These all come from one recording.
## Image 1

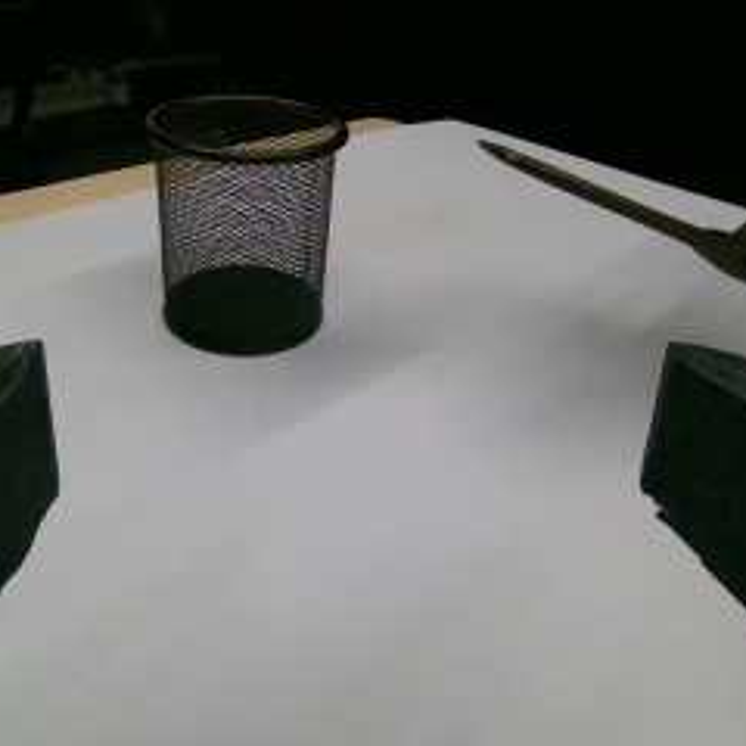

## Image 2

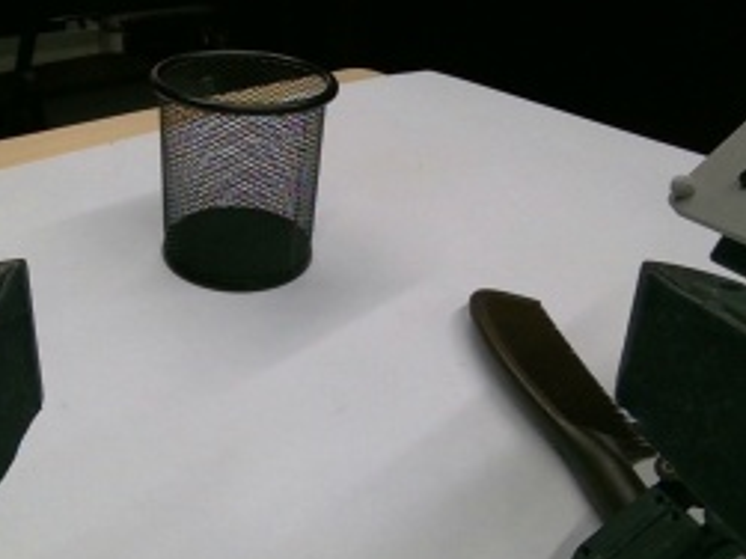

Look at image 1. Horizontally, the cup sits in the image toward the left.
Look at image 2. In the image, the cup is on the left.
